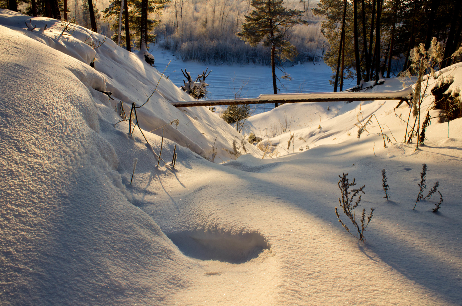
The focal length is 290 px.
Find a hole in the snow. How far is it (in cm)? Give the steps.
Location: (220, 246)
Opposite edges: (168, 237), (269, 247)
Size in pixels = √((269 - 168)² + (247 - 237)²) = 101 px
True size ≈ 51.7 cm
Depth = focal length · true size / size in pixels = 290 · 51.7 / 101 = 148.4 cm
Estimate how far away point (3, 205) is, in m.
1.23
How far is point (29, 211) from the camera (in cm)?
125.8
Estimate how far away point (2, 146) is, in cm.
137.0
